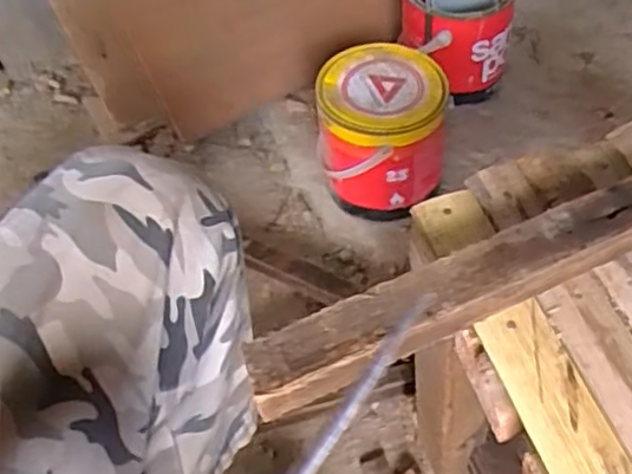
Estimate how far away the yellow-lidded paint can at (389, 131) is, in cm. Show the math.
Edge pixels: (383, 42), (383, 219)
Real span ~ 21.5 cm
Span in pixels = 219 - 42 = 177 px
Focal length ~ 720 px
Distance from the camera = focal length * real span / span in pixels = 720 * 21.5 / 177 = 87.5 cm
